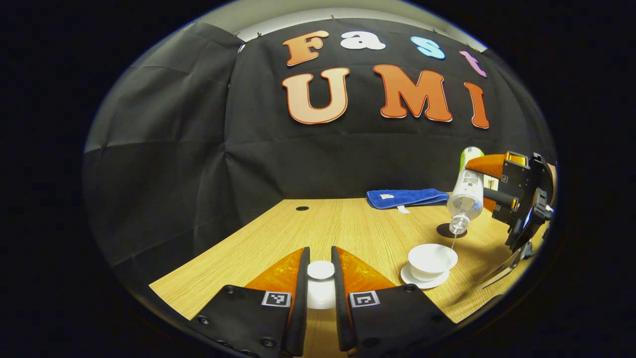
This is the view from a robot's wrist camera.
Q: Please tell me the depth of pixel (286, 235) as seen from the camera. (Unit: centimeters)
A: 41.8cm
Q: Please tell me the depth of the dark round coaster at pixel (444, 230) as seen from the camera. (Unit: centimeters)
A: 32.2cm
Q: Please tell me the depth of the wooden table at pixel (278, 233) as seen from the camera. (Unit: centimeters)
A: 42.9cm
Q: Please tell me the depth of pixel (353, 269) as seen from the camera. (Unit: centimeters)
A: 10.1cm
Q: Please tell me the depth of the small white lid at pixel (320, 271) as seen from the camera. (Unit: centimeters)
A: 10.1cm
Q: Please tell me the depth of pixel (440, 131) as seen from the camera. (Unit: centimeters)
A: 52.6cm
